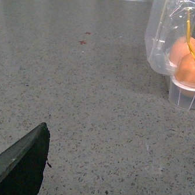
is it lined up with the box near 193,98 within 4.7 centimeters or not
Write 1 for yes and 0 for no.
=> 0
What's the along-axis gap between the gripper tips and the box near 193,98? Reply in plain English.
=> The forward offset of the box near 193,98 from the gripper's fingertips along the gripper's axis is 5.4 inches.
